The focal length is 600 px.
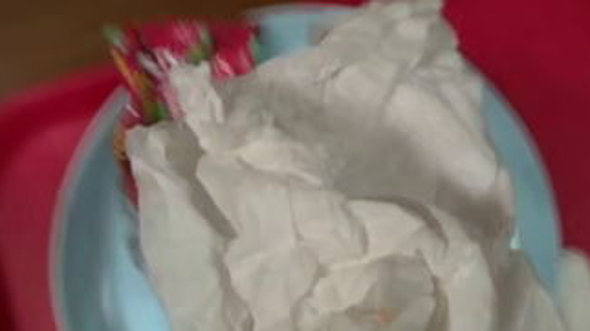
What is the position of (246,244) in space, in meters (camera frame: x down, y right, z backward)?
(0.014, -0.008, -0.107)

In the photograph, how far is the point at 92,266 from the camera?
22.9 centimetres

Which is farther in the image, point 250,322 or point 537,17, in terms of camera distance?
point 537,17

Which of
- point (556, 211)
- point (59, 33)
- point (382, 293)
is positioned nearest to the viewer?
point (382, 293)

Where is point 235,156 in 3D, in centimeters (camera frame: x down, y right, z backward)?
(-0.2, -1.1, -11.0)

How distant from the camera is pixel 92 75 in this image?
238 mm

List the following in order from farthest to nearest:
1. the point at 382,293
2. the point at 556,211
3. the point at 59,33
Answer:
the point at 59,33
the point at 556,211
the point at 382,293

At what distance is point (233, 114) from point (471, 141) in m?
0.044

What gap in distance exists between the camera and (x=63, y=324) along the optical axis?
0.218 m

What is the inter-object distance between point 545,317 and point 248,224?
2.19 inches

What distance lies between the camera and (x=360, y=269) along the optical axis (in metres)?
0.104

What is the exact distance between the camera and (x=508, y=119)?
0.223m

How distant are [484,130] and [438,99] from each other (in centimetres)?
1.0

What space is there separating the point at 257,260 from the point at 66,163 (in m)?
0.164

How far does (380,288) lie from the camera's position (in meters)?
0.101

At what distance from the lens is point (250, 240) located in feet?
0.352

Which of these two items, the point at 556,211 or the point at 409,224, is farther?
the point at 556,211

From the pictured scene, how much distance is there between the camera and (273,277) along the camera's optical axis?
4.12 inches

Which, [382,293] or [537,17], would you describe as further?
[537,17]

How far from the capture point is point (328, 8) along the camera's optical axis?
0.236 metres

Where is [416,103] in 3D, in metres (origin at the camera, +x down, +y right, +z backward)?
(-0.011, 0.023, -0.108)

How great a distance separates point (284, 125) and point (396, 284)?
35 mm
